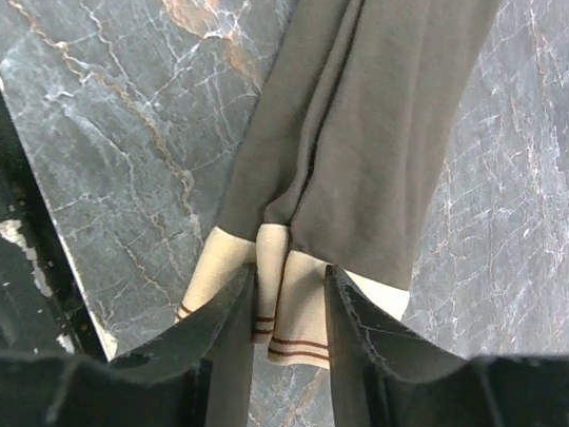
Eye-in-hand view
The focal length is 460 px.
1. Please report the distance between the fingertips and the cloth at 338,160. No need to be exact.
4 cm
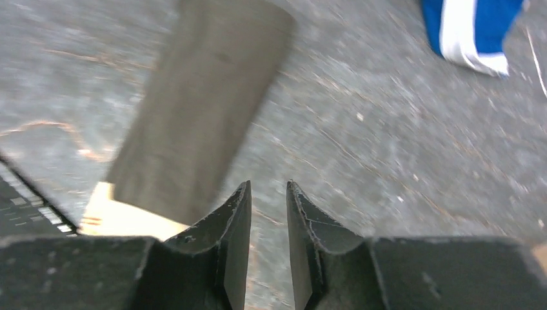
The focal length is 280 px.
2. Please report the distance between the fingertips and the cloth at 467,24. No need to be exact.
23 cm
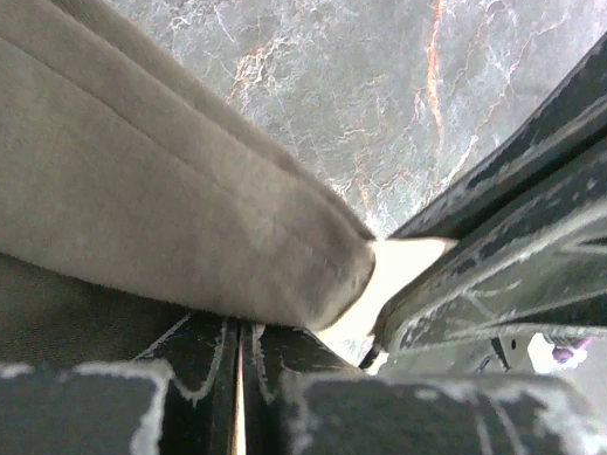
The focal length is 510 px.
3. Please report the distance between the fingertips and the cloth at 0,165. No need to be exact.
7 cm
